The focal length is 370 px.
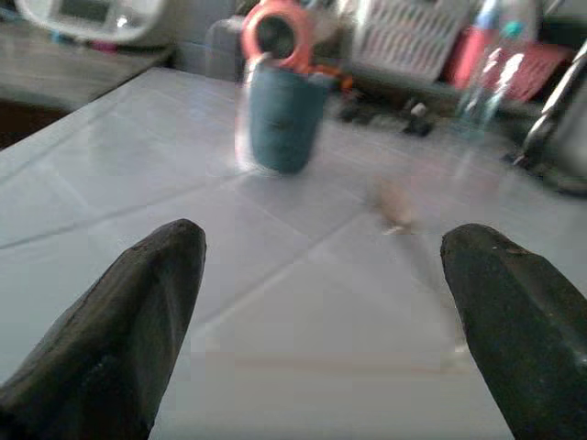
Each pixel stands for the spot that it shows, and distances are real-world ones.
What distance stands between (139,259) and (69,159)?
265 mm

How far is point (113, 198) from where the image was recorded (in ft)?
0.808

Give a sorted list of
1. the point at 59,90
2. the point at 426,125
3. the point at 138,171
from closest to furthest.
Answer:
the point at 138,171 → the point at 59,90 → the point at 426,125

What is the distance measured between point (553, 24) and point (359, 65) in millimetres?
420

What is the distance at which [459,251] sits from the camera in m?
0.093

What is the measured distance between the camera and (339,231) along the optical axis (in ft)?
0.887

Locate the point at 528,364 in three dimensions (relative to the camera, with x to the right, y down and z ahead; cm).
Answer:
(4.3, 2.7, 6.6)

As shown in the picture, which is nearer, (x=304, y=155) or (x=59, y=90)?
(x=304, y=155)

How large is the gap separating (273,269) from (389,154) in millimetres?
343

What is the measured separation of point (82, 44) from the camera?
75.9 cm

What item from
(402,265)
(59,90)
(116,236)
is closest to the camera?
(116,236)

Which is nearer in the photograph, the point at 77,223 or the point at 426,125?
the point at 77,223

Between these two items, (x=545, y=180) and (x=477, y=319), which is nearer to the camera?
(x=477, y=319)

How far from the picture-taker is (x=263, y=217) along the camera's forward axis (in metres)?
0.266

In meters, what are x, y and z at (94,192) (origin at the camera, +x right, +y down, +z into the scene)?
(-0.133, -0.015, 0.247)

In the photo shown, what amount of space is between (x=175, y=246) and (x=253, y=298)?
0.108 metres

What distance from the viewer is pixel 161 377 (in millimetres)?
75

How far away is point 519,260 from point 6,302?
0.183 metres

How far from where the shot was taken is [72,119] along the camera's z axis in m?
0.374

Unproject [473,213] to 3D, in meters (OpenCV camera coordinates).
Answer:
(0.182, -0.002, 0.370)

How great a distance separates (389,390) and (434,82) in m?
0.810

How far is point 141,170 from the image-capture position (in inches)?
11.57

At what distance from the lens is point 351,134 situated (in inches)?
22.26
